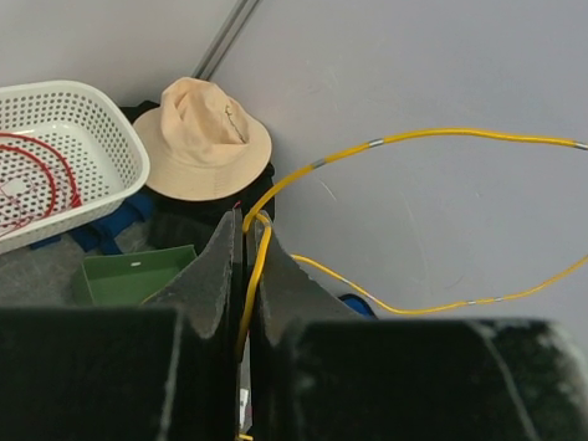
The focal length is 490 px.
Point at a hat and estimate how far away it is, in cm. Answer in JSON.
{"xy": [208, 145], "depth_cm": 80.4}
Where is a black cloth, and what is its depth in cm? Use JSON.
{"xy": [179, 222], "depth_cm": 80.9}
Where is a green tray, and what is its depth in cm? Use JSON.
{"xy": [108, 281], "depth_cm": 72.8}
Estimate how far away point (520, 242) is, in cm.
71.7
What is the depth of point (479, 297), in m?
0.770
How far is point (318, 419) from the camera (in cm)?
3.0
